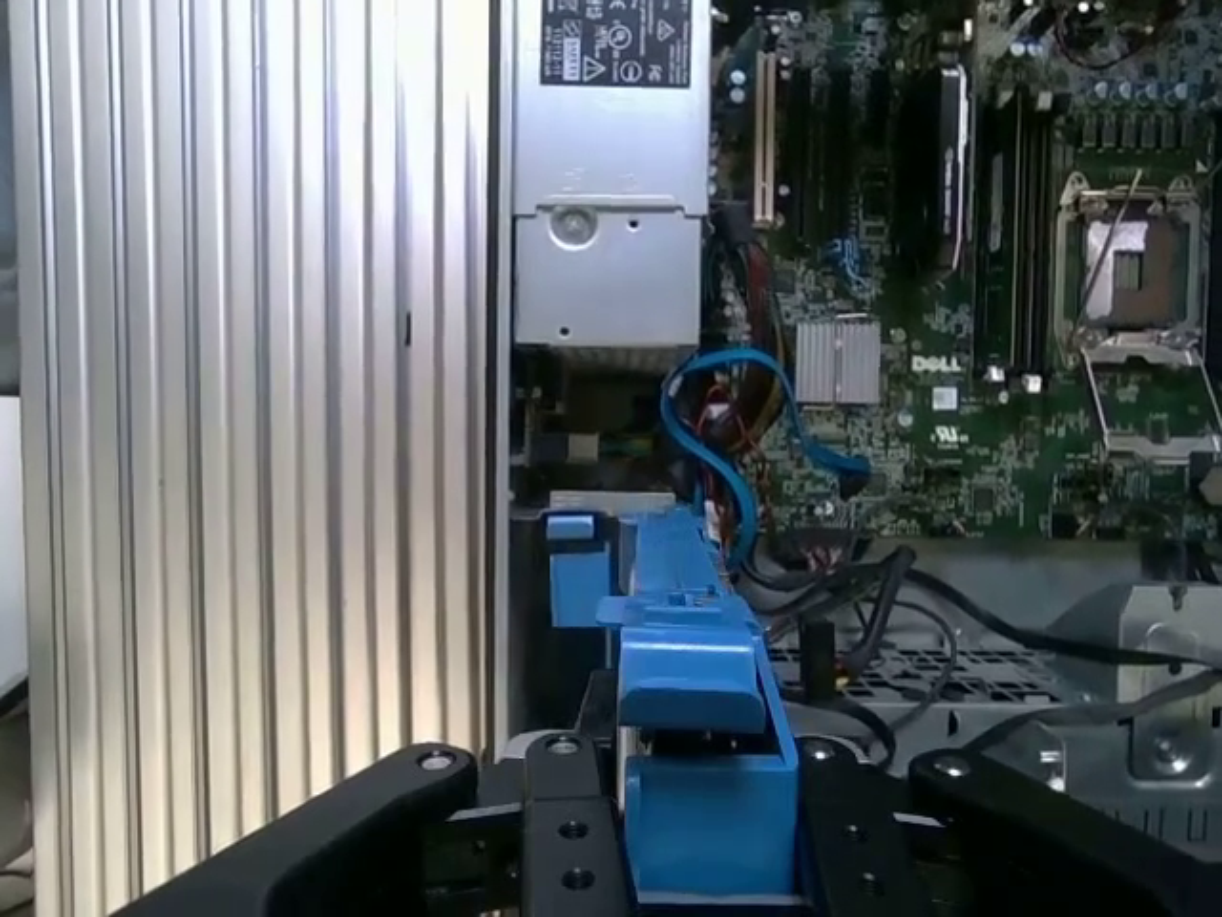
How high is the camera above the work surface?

42.7 centimetres

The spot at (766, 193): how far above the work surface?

4.0 centimetres

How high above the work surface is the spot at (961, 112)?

10.1 centimetres

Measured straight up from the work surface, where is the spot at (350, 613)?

0.0 centimetres

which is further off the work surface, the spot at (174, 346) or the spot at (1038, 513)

the spot at (1038, 513)

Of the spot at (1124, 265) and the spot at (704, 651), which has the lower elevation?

the spot at (1124, 265)

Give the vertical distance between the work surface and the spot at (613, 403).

2.9 centimetres

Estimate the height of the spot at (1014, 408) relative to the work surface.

3.1 centimetres

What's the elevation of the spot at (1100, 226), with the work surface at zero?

3.5 centimetres

